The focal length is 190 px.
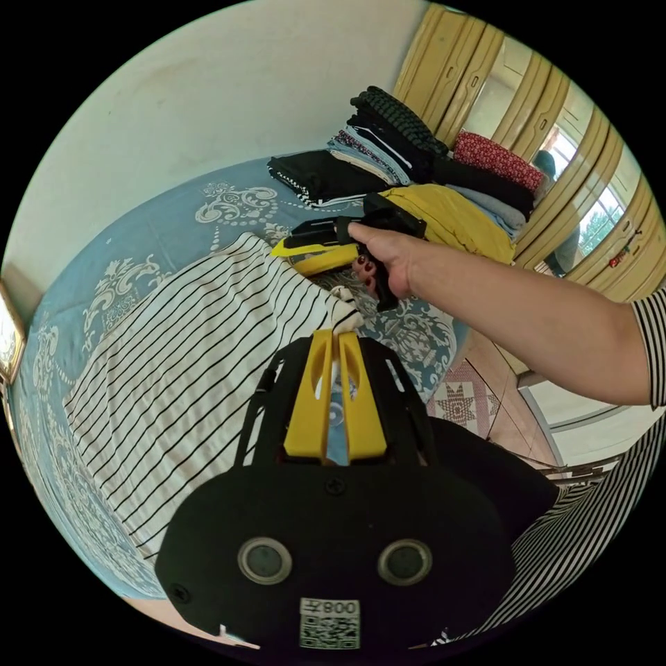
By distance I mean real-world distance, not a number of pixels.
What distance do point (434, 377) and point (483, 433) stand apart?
133.5 centimetres

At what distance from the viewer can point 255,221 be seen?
50.3 cm

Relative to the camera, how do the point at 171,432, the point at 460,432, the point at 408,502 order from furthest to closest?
the point at 460,432 > the point at 171,432 > the point at 408,502

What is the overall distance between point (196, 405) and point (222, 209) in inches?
23.95

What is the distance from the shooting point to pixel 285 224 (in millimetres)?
519

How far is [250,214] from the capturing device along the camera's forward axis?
516 mm

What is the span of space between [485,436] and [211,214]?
2070 millimetres

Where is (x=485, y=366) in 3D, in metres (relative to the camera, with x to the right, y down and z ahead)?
(1.298, 0.239, 1.375)

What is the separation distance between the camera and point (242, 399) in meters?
0.31

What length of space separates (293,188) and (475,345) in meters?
1.72

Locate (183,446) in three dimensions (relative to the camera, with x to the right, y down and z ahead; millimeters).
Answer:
(-264, 187, 246)

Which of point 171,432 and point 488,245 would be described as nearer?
point 171,432

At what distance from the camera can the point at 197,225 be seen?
0.46m

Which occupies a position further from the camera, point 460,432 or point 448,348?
point 448,348

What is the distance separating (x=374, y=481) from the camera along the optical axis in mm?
48

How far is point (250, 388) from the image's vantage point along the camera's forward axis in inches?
12.50

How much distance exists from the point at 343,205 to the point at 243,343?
2.001ft

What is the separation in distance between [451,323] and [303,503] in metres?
0.56

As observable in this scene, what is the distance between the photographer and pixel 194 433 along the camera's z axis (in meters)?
0.26

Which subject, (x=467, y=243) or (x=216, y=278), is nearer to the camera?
(x=216, y=278)

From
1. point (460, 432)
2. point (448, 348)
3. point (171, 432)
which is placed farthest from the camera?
point (448, 348)

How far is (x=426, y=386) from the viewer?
1.296ft

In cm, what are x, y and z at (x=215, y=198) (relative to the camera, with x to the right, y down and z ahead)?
(-43.9, -51.4, 52.3)
